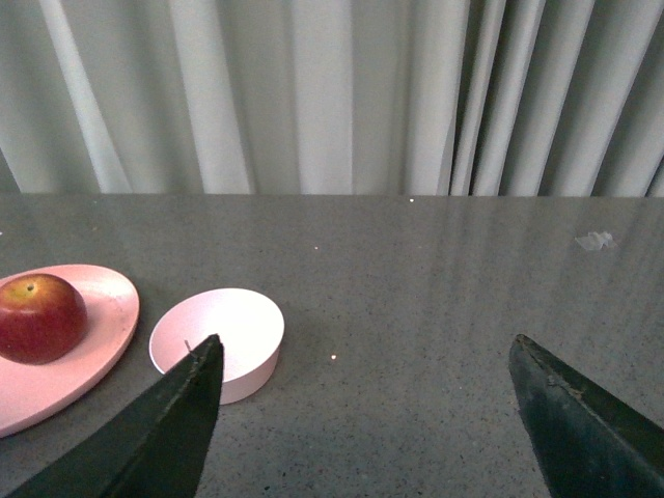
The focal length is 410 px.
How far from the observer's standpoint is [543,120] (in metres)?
0.62

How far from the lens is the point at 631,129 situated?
641mm

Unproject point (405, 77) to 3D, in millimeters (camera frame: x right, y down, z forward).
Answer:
(109, -264, 615)

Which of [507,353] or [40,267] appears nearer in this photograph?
[507,353]

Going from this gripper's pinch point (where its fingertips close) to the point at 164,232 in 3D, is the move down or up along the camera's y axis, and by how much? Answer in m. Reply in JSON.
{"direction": "up", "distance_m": 0.054}

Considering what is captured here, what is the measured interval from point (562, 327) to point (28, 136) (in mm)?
845

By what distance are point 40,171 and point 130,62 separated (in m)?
0.28

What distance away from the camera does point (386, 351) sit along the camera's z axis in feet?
1.35

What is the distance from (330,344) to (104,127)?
1.709 feet

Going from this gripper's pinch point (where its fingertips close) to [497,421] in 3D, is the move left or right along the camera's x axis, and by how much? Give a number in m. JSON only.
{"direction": "right", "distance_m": 0.131}

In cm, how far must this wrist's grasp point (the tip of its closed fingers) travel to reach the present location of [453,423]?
28.8

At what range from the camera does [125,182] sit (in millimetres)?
715

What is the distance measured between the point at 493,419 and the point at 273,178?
522mm

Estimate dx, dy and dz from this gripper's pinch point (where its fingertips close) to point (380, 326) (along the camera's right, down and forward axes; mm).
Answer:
(43, 55, 341)

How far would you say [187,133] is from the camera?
689 mm

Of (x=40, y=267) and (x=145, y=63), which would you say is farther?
(x=145, y=63)

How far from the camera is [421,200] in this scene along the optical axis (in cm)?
71.4

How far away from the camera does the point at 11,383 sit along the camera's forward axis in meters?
0.37

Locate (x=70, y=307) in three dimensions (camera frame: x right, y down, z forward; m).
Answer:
(-0.253, 0.052, 0.395)

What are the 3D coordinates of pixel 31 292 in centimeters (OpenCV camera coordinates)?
(-27.8, 3.5, 37.8)

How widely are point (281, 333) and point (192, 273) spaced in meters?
0.20

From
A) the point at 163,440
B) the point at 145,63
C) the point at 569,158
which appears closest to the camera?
the point at 163,440

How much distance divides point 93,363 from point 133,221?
30.4cm

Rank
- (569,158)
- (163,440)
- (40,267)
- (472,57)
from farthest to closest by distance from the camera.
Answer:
(569,158) > (472,57) > (40,267) > (163,440)

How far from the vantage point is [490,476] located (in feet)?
1.01

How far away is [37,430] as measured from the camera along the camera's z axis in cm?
33.7
